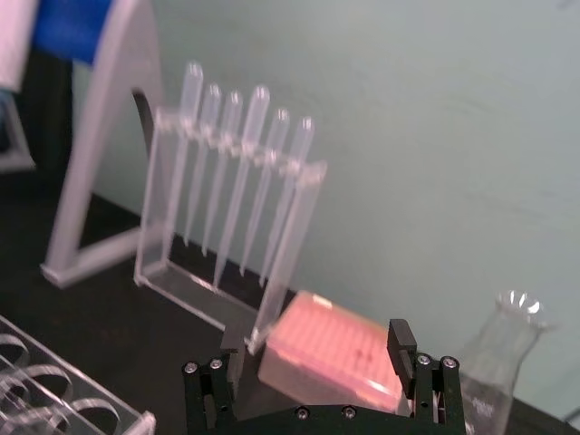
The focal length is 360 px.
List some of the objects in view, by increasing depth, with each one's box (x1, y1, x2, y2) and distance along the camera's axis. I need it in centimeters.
- glass flask: [457, 291, 547, 435], 25.6 cm
- clear plastic pipette: [259, 118, 314, 285], 27.6 cm
- clear plastic pipette: [240, 109, 289, 276], 28.5 cm
- clear plastic pipette: [213, 86, 270, 287], 28.9 cm
- pink pipette tip box: [258, 292, 402, 413], 29.4 cm
- clear plastic pipette: [202, 92, 243, 256], 30.3 cm
- clear plastic pipette: [163, 63, 203, 258], 30.8 cm
- clear plastic pipette: [183, 83, 221, 246], 31.4 cm
- white plastic stand: [42, 0, 164, 287], 31.8 cm
- blue object: [33, 0, 113, 65], 33.0 cm
- clear plastic pipette rack: [135, 63, 326, 353], 78.2 cm

